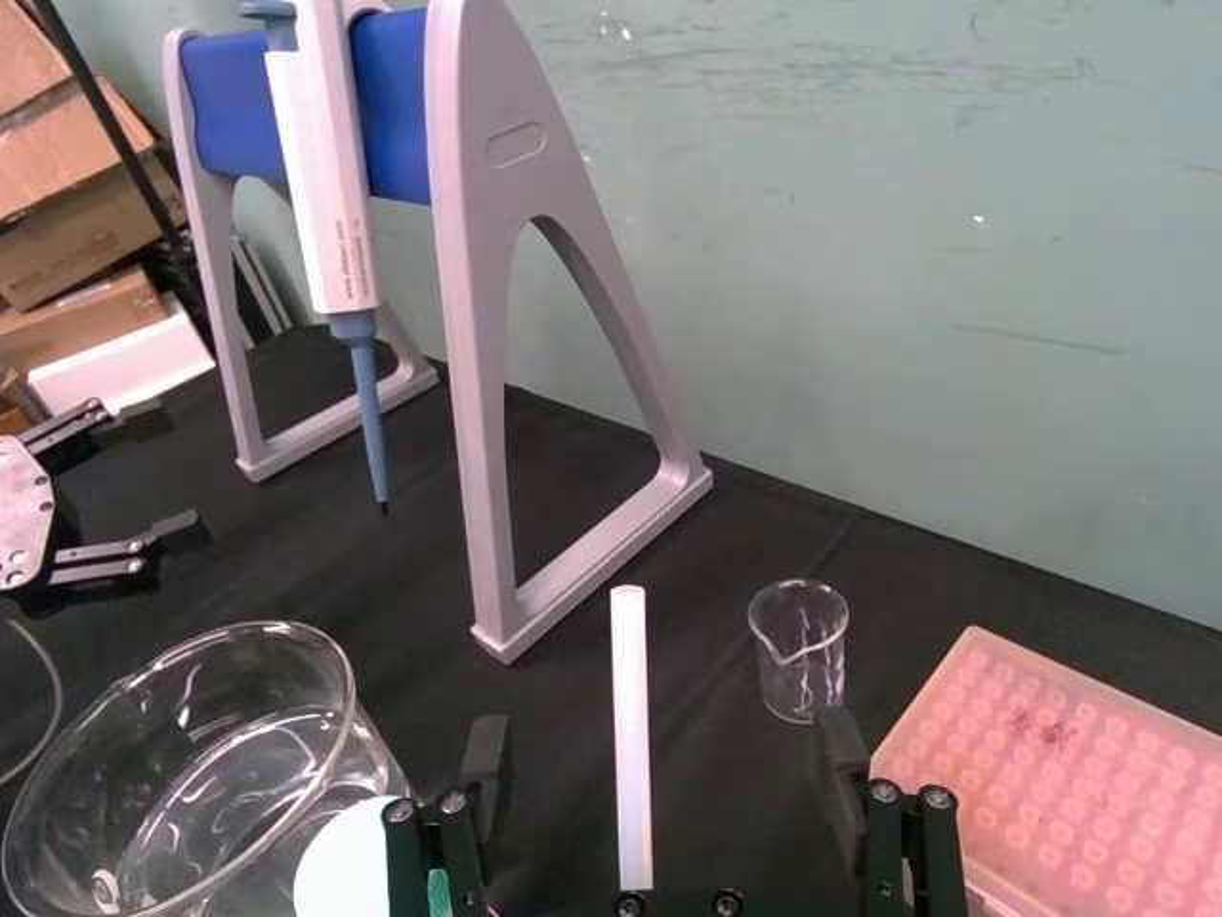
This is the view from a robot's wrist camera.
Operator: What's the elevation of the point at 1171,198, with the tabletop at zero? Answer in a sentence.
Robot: It's 3.3 inches up.
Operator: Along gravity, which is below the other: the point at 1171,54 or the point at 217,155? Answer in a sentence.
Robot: The point at 1171,54 is lower.
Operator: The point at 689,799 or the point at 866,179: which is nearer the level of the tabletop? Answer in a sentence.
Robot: The point at 689,799 is lower.
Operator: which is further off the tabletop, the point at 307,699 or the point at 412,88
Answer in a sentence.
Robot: It's the point at 412,88.
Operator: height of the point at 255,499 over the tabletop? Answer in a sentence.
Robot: It's 0.0 inches up.
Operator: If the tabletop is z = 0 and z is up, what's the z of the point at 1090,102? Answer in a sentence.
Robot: Its height is 5.4 inches.
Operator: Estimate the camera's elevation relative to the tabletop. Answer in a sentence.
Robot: It's 11.2 inches up.
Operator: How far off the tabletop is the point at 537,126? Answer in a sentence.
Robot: It's 8.8 inches up.
